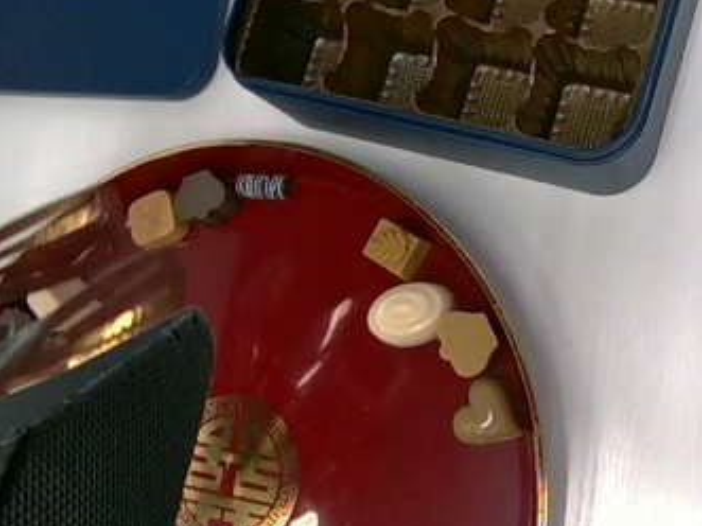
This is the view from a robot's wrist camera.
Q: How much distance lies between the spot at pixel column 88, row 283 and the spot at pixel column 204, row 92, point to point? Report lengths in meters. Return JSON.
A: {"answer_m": 0.112}
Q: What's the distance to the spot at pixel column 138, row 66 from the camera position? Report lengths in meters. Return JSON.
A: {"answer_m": 0.456}
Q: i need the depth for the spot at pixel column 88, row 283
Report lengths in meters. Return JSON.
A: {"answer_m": 0.438}
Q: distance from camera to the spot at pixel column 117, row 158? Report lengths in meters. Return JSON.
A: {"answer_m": 0.452}
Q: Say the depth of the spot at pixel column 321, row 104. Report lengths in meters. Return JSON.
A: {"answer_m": 0.347}
